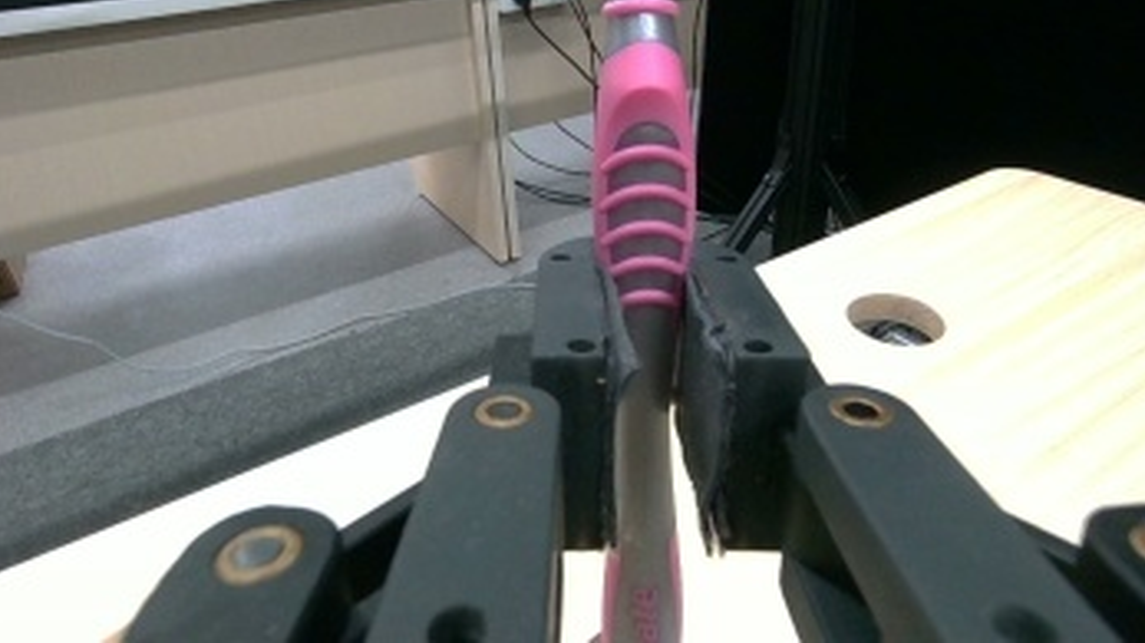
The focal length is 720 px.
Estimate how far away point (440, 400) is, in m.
0.342
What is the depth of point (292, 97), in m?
1.316
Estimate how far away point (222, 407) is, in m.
1.321
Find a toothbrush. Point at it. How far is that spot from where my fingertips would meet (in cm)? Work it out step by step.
Where the fingertips would meet: pixel (641, 295), depth: about 11.4 cm
Toothbrush: pixel (645, 173), depth: about 9.4 cm
Ahead = object depth - fingertip depth = 9.4 - 11.4 = -2.0 cm
Right of the fingertips: about -0.1 cm
Down from the fingertips: about -1.7 cm
Total distance = sqrt(ahead^2 + right^2 + down^2) = sqrt((-2.0)^2 + (-0.1)^2 + (-1.7)^2) = 2.6 cm
